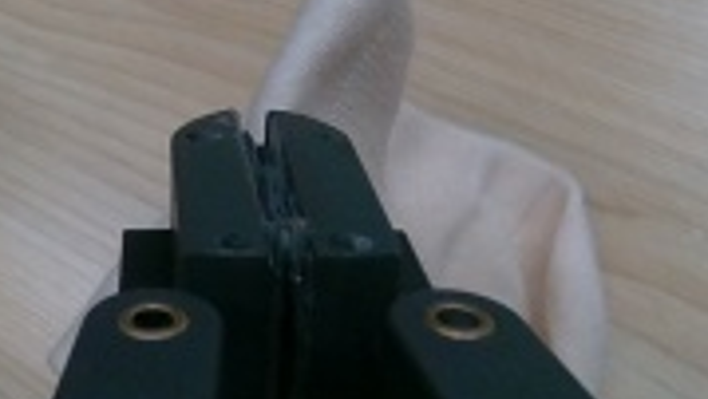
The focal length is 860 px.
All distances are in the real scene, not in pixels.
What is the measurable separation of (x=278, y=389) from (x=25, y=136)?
0.518 ft

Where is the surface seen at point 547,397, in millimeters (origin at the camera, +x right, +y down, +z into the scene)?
(13, 14, 66)

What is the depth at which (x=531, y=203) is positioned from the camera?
8.04 inches

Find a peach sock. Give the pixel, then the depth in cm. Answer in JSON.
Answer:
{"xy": [484, 207], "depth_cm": 20.3}

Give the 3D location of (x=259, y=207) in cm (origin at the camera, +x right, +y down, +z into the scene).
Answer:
(-1.0, 0.1, 8.5)

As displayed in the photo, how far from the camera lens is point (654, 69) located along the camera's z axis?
23.4 cm

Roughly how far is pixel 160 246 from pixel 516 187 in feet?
0.431

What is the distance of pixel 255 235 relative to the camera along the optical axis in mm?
79

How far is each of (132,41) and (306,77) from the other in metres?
0.095

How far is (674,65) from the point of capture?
0.771 feet

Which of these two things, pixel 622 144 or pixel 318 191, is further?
pixel 622 144

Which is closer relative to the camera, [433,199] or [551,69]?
[433,199]

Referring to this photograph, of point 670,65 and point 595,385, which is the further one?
point 670,65

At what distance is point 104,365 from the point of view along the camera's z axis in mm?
63

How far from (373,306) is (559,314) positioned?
0.119m

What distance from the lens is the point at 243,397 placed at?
0.080 meters

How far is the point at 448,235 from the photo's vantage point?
0.198 m

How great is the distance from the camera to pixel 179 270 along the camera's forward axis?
7.6cm
